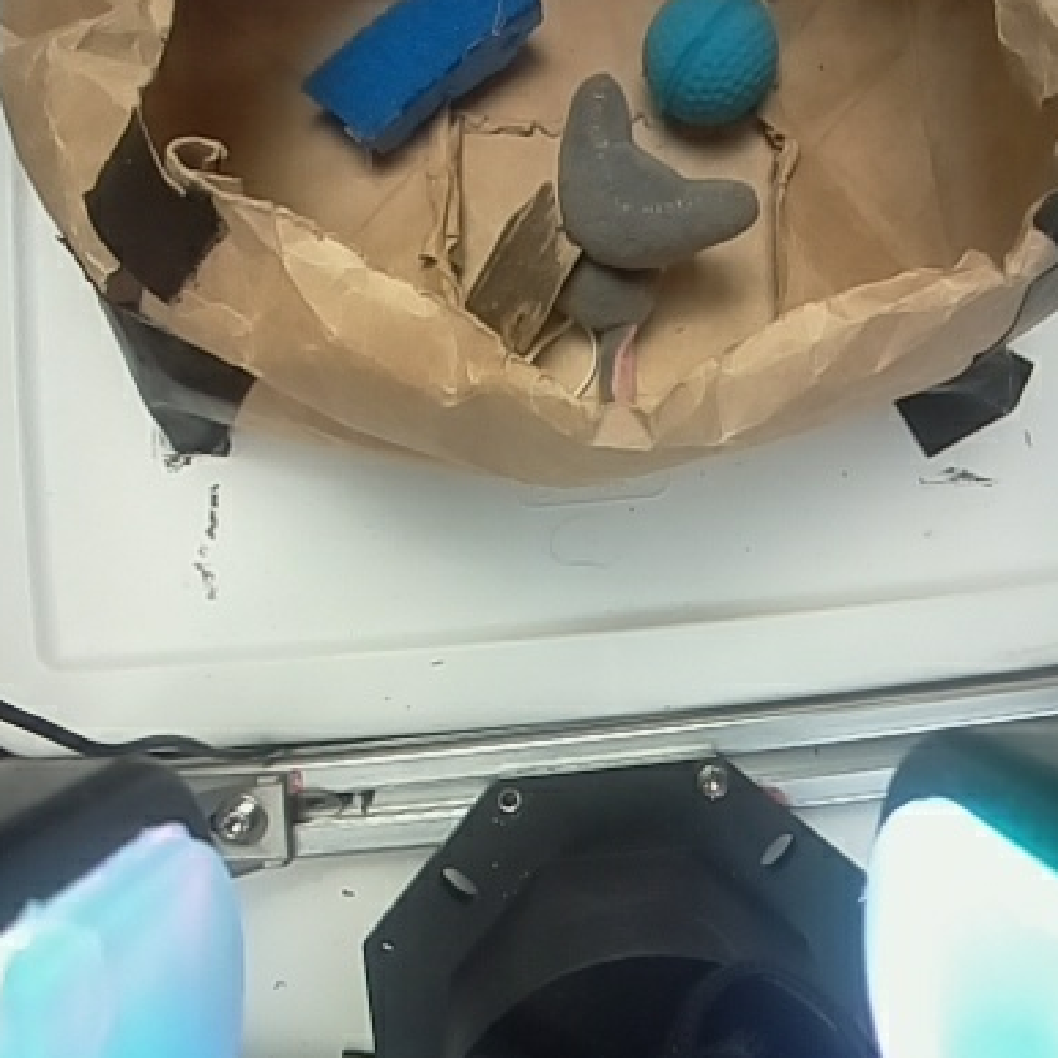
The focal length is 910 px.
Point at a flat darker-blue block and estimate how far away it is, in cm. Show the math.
Location: (422, 47)
Opposite edges: (394, 3), (464, 97)
Size in the image = sqrt((464 - 394)^2 + (97 - 3)^2) = 117 px
True size ≈ 3.4 cm
Depth = focal length * true size / size in the image = 910 * 3.4 / 117 = 26.4 cm
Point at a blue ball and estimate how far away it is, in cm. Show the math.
Location: (709, 53)
Opposite edges: (646, 56), (777, 56)
Size in the image = 777 - 646 = 131 px
True size ≈ 3.9 cm
Depth = focal length * true size / size in the image = 910 * 3.9 / 131 = 27.1 cm
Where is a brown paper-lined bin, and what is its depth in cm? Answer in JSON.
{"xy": [504, 389], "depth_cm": 16.0}
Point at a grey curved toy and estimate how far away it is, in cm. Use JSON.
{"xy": [638, 187], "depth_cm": 24.6}
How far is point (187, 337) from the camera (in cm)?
17.5
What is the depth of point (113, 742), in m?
0.281
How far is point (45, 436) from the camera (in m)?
0.288
